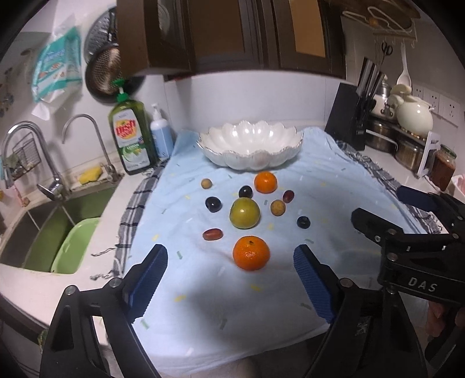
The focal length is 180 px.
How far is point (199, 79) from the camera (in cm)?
47.0
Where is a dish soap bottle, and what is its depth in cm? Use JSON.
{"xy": [128, 121], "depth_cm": 40.1}
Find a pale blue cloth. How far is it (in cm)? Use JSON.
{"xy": [212, 313], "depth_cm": 17.3}
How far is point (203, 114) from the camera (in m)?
0.545
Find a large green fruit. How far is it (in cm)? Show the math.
Pixel: (244, 214)
Endpoints: (241, 228), (249, 198)
Apparent size = √((249 − 241)² + (228 − 198)²) = 31 px
Actual size ≈ 4.7 cm
Distance = focal length × actual size / apparent size = 180 × 4.7 / 31 = 27.3 cm
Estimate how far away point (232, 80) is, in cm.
48.9
